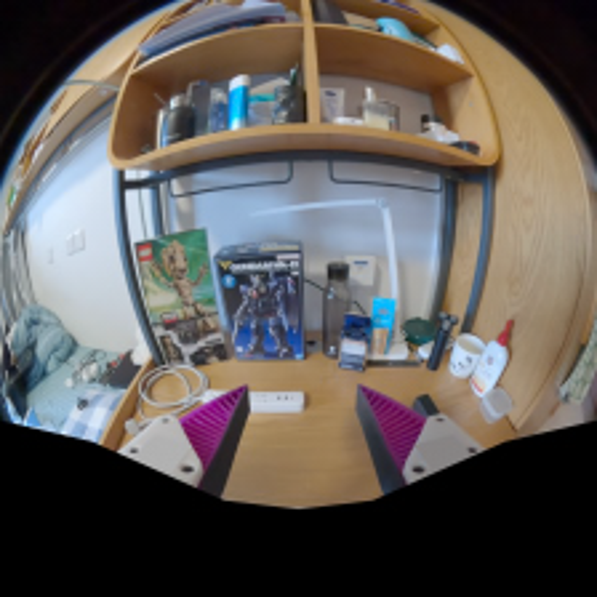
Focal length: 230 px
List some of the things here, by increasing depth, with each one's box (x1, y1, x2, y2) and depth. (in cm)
white cup: [448, 333, 485, 378]; 45.7 cm
white power strip: [200, 389, 304, 413]; 45.9 cm
black mini tripod: [426, 312, 458, 370]; 47.0 cm
blue robot model box: [213, 240, 304, 360]; 51.6 cm
small blue box: [338, 314, 370, 370]; 52.7 cm
dark transparent bottle: [322, 261, 352, 357]; 55.0 cm
white desk lamp: [251, 197, 408, 360]; 59.3 cm

